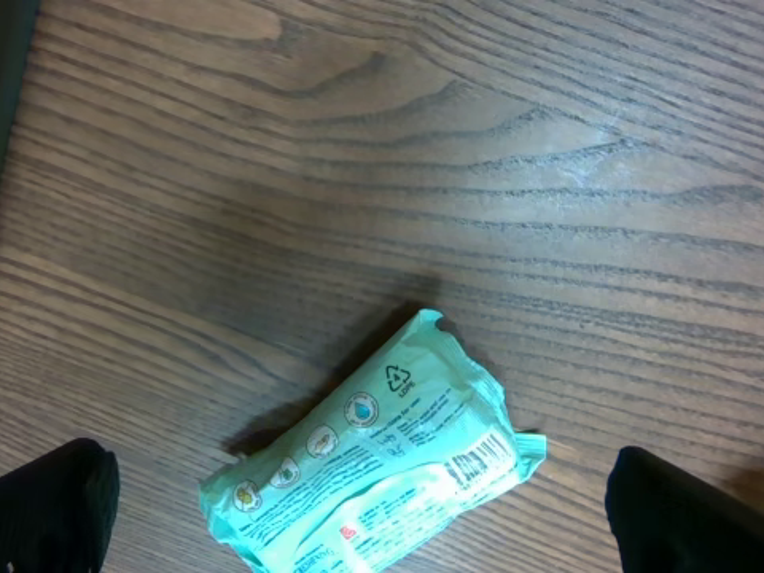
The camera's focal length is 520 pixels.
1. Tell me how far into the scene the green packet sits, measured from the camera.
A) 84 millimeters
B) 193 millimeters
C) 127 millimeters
B
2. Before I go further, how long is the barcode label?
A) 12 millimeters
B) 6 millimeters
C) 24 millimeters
C
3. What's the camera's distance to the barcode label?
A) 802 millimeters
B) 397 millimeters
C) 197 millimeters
C
